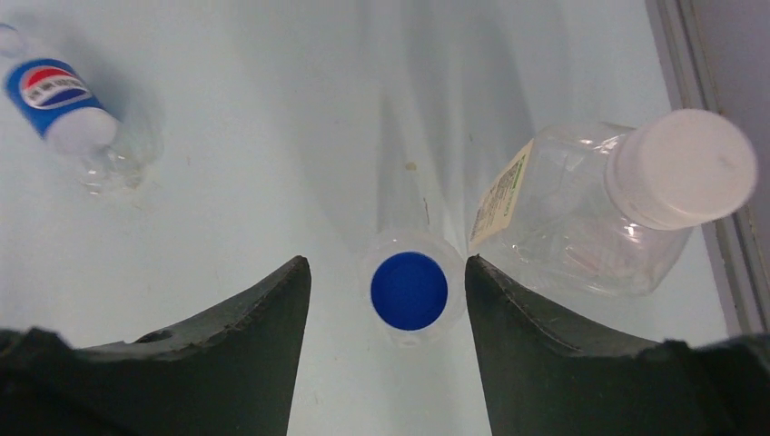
Query: Answer with one object name: which is farther from the gripper's fingertips, the small round blue plastic cap at x=409, y=290 or the bottle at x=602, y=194?
Result: bottle
Query: Moving right, would the gripper be retreating from the blue-red-white Pepsi label?
Result: yep
Query: The small round blue plastic cap at x=409, y=290 is the target. Does the blue-red-white Pepsi label need to go farther from the camera or closer to it to reach it? Answer with one word.
Result: closer
Query: Which direction on screen, down or up, brings the bottle to the blue-red-white Pepsi label?
Result: up
